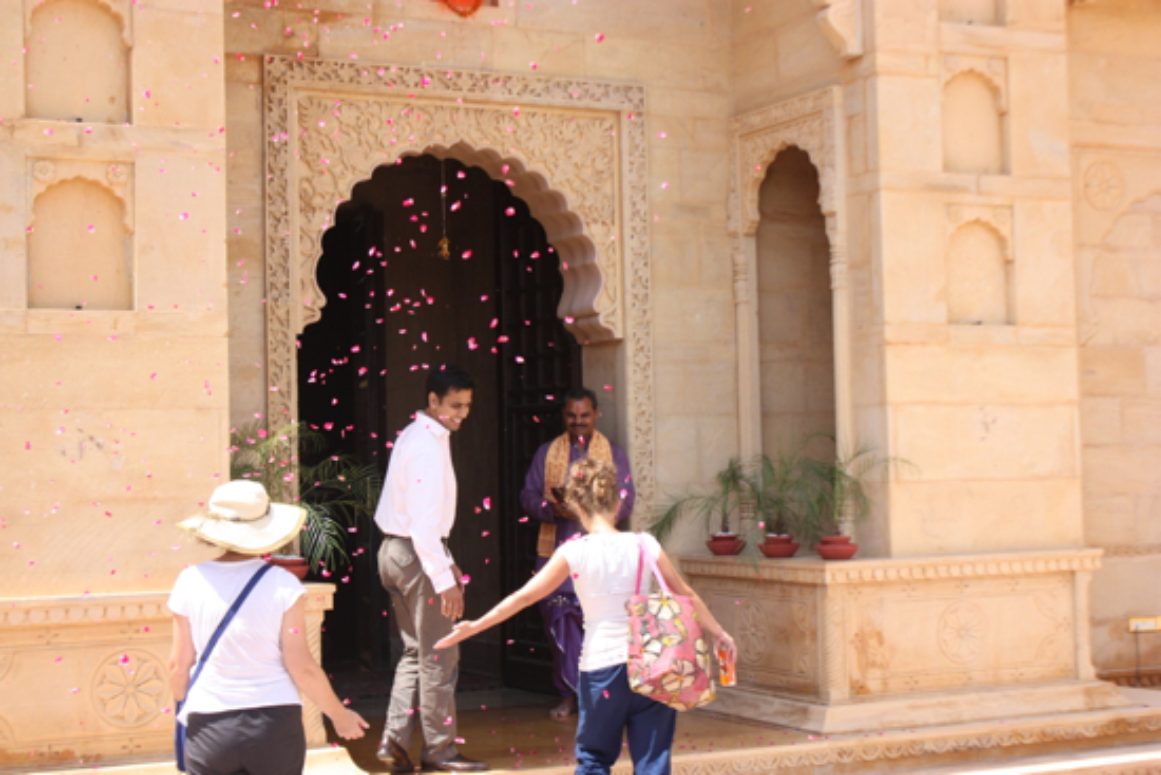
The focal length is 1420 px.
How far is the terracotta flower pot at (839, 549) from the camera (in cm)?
655.5
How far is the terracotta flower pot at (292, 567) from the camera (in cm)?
579.1
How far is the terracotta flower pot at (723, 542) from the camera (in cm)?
721.9
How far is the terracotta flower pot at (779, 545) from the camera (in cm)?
687.5
